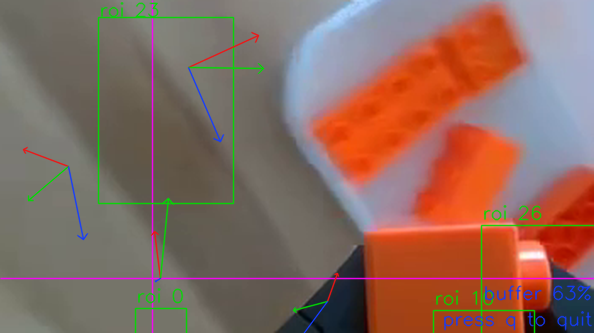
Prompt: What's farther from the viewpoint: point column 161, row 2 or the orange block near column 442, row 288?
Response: point column 161, row 2

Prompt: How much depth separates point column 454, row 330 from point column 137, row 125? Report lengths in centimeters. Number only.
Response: 16.6

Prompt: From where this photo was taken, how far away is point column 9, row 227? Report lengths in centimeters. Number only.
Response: 23.2

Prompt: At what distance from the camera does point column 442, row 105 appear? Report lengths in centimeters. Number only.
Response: 23.0

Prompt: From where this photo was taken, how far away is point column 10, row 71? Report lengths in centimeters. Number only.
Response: 22.4

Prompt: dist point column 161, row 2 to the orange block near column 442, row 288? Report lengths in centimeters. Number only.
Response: 19.2

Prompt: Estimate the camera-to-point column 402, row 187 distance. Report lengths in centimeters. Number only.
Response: 25.7

